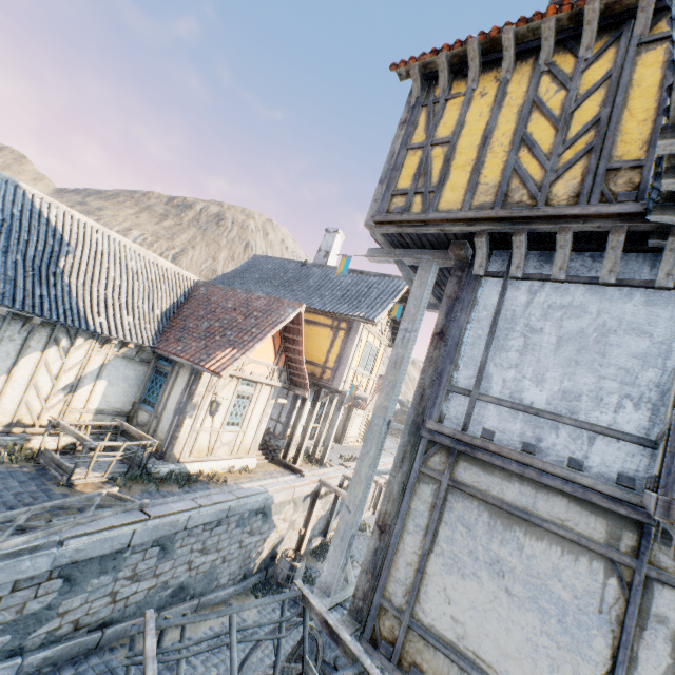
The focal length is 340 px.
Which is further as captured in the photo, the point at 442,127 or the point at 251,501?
the point at 251,501

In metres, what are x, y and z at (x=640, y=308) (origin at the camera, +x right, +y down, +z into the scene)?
(3.54, -0.34, 3.94)

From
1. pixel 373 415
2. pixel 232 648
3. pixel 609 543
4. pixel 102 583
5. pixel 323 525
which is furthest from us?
pixel 323 525

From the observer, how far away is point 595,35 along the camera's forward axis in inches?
178

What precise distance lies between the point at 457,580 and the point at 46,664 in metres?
7.47

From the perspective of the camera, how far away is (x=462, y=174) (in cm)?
515

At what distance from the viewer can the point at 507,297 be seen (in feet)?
15.8

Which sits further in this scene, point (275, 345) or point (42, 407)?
point (275, 345)

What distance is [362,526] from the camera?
19.9 m

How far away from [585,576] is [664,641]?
0.67m

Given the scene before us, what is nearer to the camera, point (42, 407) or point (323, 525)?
point (42, 407)

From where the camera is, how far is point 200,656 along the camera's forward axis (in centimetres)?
776

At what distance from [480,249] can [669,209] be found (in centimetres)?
201

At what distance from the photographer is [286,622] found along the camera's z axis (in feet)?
13.7

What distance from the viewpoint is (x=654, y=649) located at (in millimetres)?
3137

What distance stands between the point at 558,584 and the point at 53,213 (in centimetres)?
1347

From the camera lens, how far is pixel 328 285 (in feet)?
55.0

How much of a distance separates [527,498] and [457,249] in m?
3.57

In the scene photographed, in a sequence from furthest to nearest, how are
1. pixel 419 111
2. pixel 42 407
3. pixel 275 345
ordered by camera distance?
pixel 275 345
pixel 42 407
pixel 419 111

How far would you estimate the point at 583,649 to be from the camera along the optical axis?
3.38 meters

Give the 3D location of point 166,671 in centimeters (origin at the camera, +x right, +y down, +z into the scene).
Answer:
(-355, 691, 698)

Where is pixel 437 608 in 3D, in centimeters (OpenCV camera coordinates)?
(123, 334, 417)

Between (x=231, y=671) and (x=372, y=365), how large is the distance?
44.5ft
